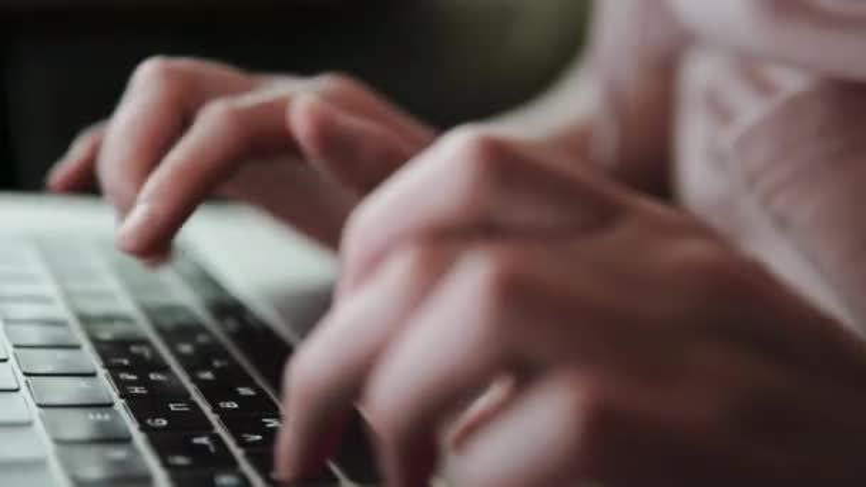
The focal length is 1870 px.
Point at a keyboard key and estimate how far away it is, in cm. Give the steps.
Position in the image: (86, 426)
Endpoints: (43, 420), (128, 430)
Span in the image = √((128 − 43)² + (430 − 420)²) = 86 px
Actual span ≈ 1.5 cm
Depth = focal length × actual span ÷ span in the image = 1870 × 1.5 ÷ 86 = 32.6 cm
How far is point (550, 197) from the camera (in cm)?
27.2
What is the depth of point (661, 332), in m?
0.267
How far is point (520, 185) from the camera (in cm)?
27.1
